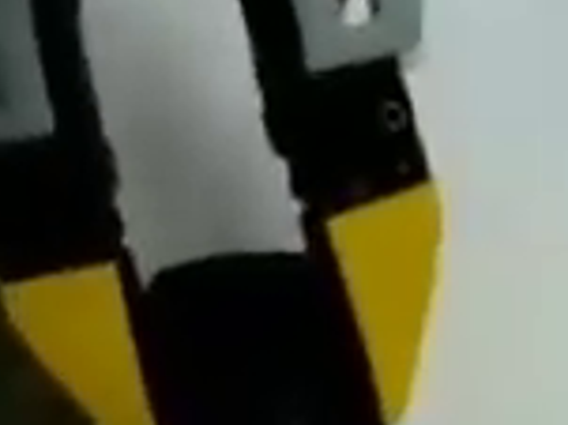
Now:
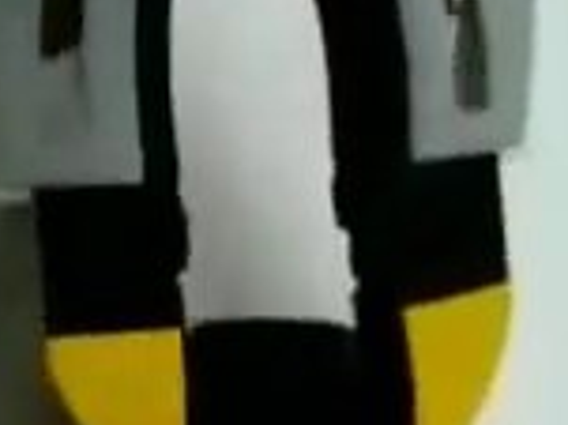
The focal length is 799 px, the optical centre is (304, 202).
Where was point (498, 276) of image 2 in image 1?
[419, 176]
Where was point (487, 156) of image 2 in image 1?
[384, 60]
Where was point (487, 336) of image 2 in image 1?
[419, 238]
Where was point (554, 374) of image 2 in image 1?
[534, 261]
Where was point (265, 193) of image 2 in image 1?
[219, 135]
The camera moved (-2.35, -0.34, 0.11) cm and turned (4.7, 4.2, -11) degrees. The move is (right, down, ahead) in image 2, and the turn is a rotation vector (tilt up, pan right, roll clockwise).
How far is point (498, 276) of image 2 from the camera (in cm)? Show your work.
Same point in image 1: (419, 176)
Lens distortion: small
Without the rotation = (419, 176) rotated by (-4.7, -4.2, 11) degrees = (357, 258)
Parallax in x = 357 - 498 = -141 px
Pixels from centre = 357 - 304 = 53 px
Depth = (focal length * move right - pixels from centre * move ahead) / parallax = (799 * (-2.35) - 53 * 0.11) / (-141) = (-1877.65 - 5.83) / (-141) = -1883.48 / (-141) = 13.4 cm
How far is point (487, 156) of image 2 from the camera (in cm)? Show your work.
Same point in image 1: (384, 60)
Lens distortion: small
Without the rotation = (384, 60) rotated by (-4.7, -4.2, 11) degrees = (344, 139)
Parallax in x = 344 - 487 = -143 px
Pixels from centre = 344 - 304 = 40 px
Depth = (focal length * move right - pixels from centre * move ahead) / parallax = (799 * (-2.35) - 40 * 0.11) / (-143) = (-1877.65 - 4.4) / (-143) = -1882.05 / (-143) = 13.2 cm
